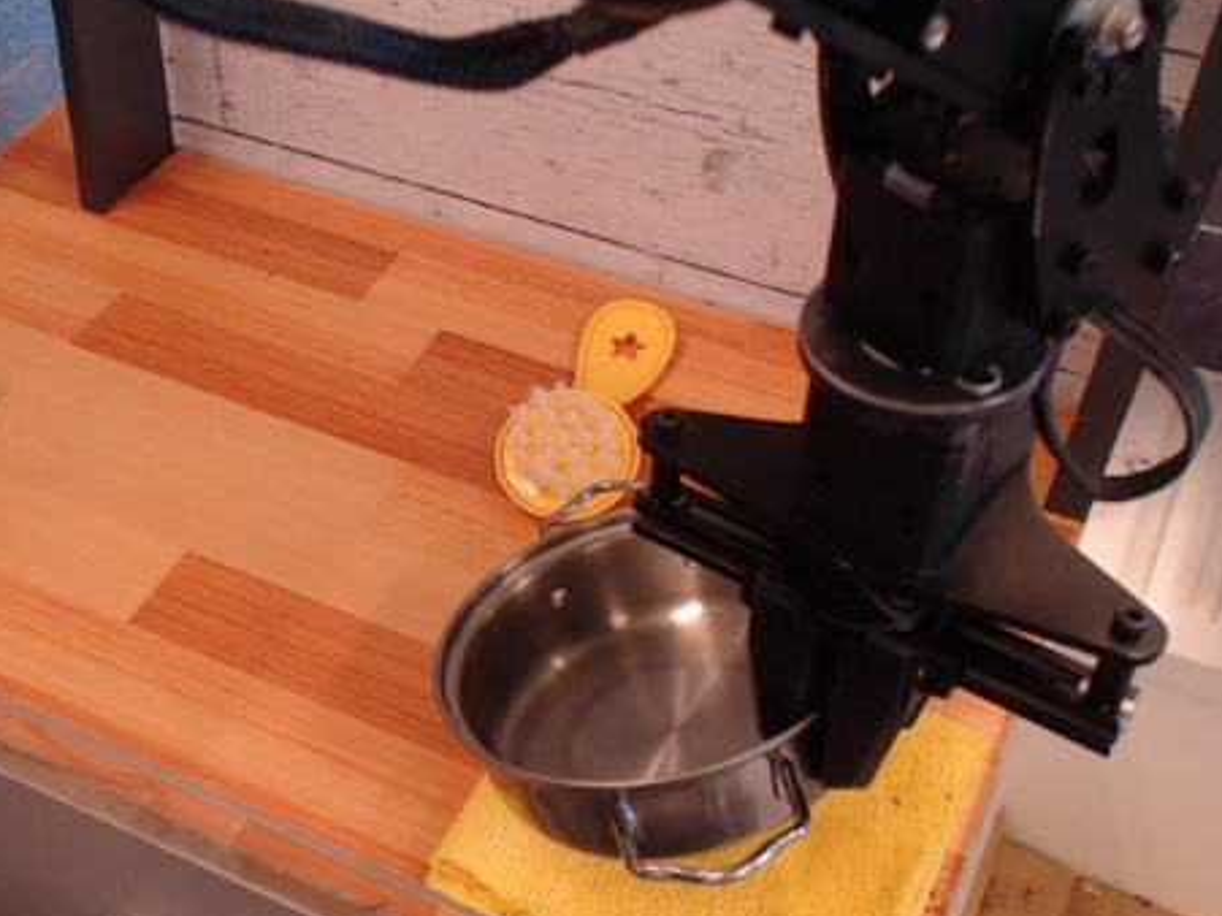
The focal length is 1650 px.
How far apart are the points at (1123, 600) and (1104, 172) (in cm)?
8.4
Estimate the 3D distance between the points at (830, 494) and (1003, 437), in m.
0.032
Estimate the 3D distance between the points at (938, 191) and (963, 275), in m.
0.013
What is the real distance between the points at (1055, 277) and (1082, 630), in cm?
7.1
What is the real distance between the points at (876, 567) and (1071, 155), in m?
0.093
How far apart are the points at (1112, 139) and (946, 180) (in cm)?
2.3
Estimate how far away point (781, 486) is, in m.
0.315
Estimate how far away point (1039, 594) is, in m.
0.292
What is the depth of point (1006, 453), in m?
0.299
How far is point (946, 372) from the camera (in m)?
0.261
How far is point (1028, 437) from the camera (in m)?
0.308
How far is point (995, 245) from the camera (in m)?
0.246
